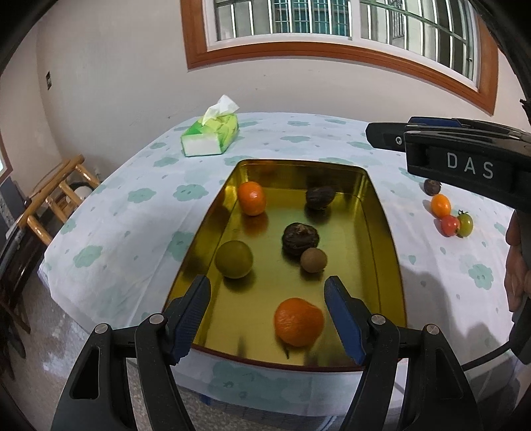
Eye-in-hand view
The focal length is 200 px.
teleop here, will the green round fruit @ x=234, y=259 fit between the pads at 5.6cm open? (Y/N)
Y

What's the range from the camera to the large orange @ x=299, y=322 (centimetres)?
12.9cm or so.

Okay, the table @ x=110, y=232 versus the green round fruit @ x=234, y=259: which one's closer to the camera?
It's the green round fruit.

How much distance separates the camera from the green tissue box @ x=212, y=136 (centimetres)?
I'd estimate 37.8cm.

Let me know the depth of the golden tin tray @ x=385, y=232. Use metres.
It's 0.173m away.

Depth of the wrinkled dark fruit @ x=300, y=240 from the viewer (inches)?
Approximately 7.9in.

